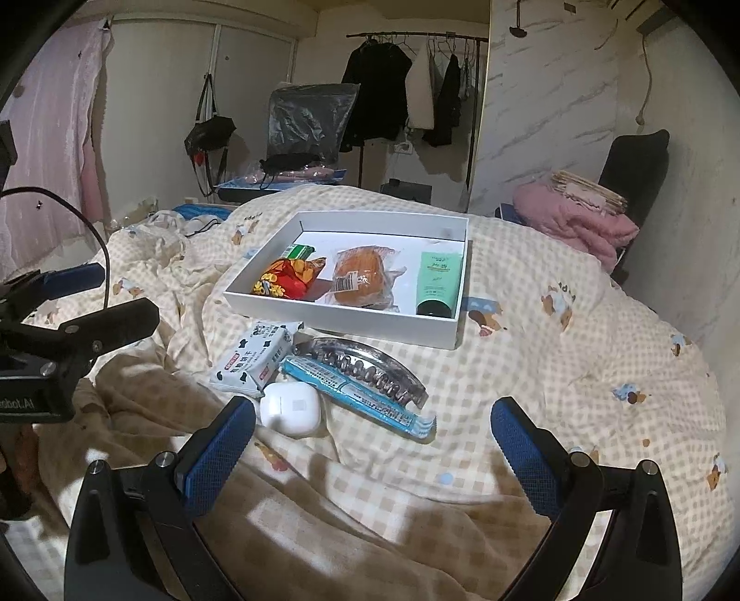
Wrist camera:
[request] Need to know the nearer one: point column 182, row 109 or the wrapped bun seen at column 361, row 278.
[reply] wrapped bun seen at column 361, row 278
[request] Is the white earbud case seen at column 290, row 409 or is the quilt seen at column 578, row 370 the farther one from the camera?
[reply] quilt
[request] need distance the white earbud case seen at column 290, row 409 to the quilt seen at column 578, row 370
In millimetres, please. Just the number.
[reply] 333
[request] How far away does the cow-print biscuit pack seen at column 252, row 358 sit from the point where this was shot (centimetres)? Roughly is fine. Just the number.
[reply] 22
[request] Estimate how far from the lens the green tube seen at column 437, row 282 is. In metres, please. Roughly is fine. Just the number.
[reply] 0.29
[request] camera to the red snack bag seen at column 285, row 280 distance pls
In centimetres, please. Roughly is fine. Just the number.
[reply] 30
